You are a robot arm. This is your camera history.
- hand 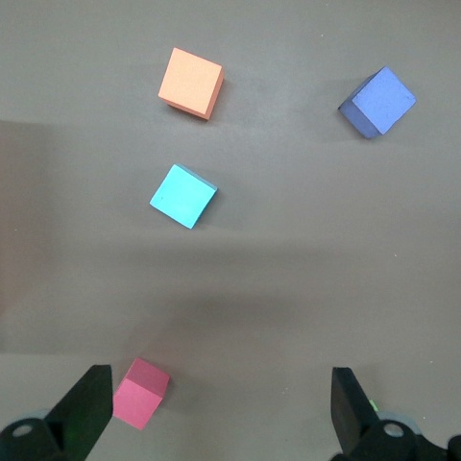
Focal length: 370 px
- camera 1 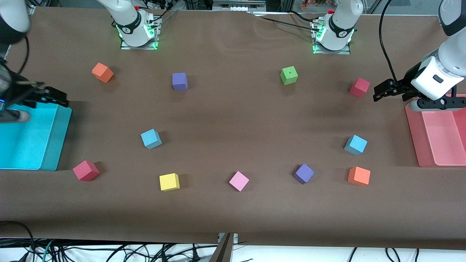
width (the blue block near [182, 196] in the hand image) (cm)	6.3
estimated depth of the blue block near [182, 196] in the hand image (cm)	46.5
